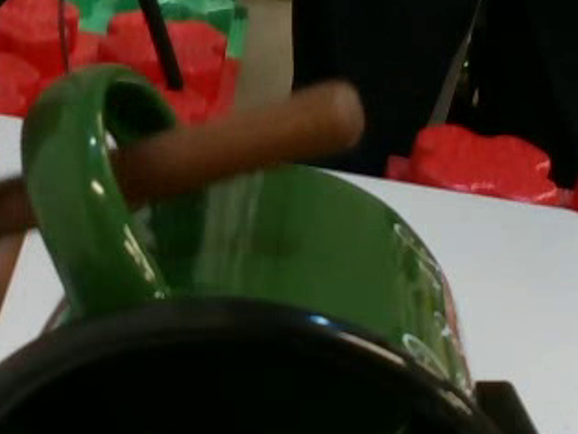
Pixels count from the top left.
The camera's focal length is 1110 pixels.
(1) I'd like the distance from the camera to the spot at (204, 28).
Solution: 116.7 centimetres from the camera.
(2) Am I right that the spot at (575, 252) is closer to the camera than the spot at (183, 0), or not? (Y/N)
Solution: Y.
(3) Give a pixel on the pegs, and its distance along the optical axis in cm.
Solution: (228, 139), 16.1 centimetres
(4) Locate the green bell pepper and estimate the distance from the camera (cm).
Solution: This photo doesn't show any green bell pepper.
